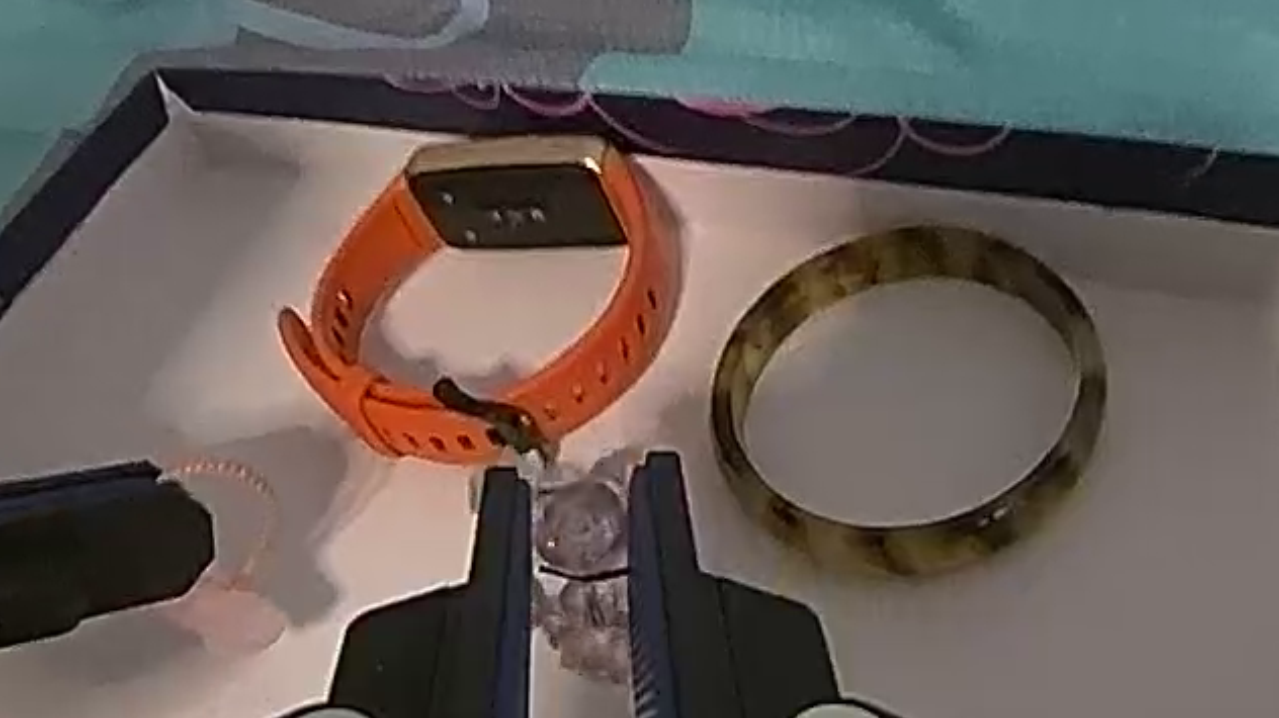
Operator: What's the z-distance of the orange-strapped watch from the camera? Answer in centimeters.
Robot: 23.5
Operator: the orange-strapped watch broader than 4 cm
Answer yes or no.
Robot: yes
